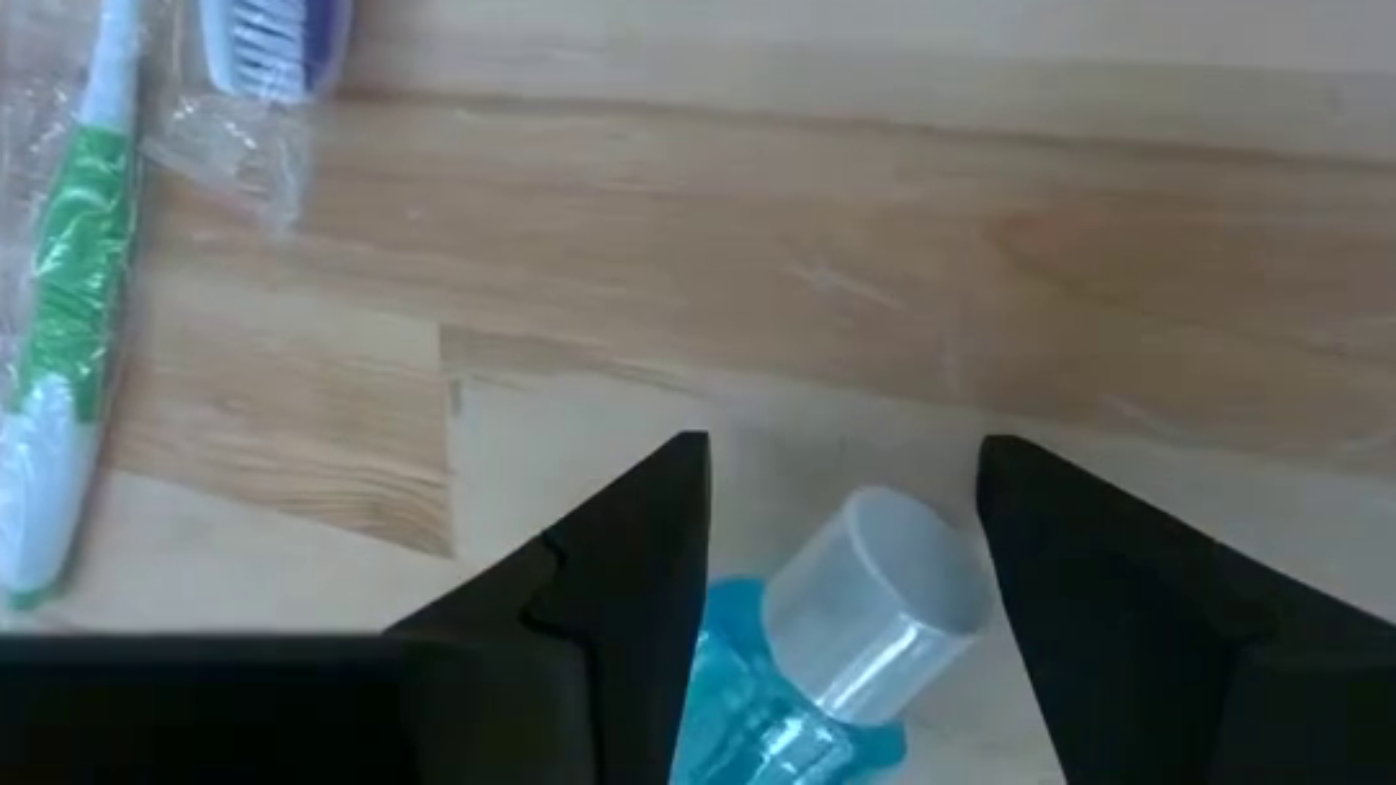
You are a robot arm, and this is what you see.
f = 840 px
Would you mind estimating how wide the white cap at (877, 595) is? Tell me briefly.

2.8cm wide.

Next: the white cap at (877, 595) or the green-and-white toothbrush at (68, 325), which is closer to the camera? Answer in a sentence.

The white cap is closest.

